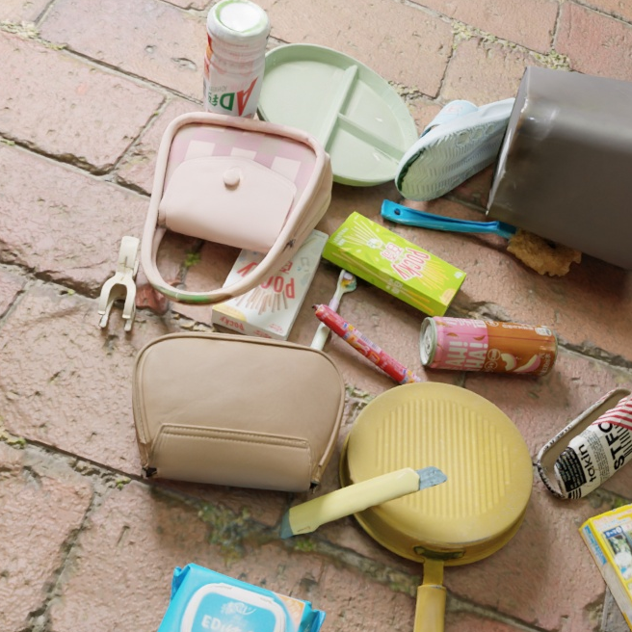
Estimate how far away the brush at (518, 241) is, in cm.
109.5
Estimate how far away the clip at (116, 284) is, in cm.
92.9
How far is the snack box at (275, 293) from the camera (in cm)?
99.4
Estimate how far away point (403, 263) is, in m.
1.013
